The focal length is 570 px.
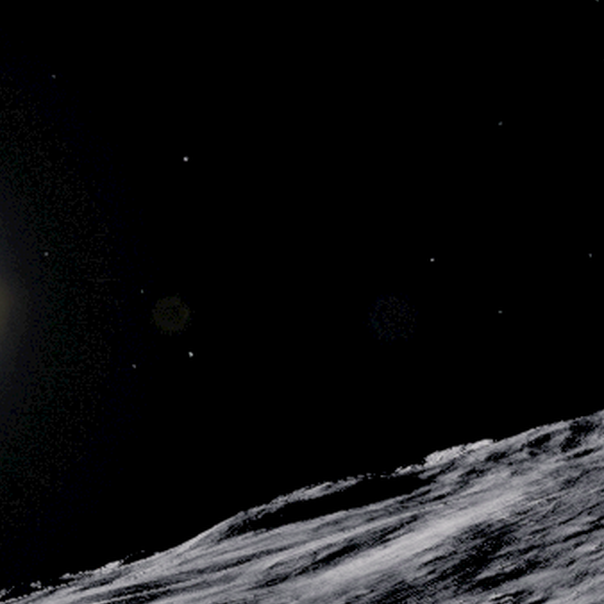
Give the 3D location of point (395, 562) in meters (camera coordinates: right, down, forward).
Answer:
(5.23, 15.21, 32.70)

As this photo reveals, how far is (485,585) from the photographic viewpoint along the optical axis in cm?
2318

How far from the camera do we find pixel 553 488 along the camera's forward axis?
43.2 meters

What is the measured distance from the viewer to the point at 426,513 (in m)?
54.3

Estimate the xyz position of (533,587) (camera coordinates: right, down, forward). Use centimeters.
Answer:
(839, 1066, 2124)

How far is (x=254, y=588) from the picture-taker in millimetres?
40952

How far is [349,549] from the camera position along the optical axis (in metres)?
47.4

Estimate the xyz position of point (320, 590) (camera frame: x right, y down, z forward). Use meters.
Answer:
(0.88, 15.76, 30.28)

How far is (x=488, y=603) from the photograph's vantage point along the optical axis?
67.8 ft

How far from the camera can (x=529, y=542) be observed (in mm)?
28025

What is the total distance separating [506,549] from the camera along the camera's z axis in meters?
27.9

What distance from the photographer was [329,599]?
2754 centimetres
